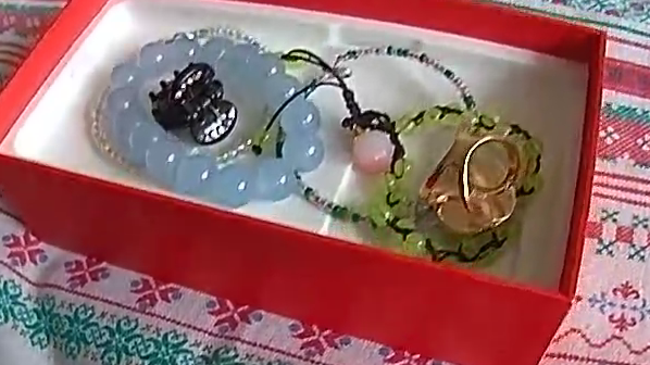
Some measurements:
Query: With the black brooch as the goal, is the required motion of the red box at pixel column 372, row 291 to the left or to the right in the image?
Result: left
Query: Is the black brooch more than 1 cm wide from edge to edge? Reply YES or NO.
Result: YES
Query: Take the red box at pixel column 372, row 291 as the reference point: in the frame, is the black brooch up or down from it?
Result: up
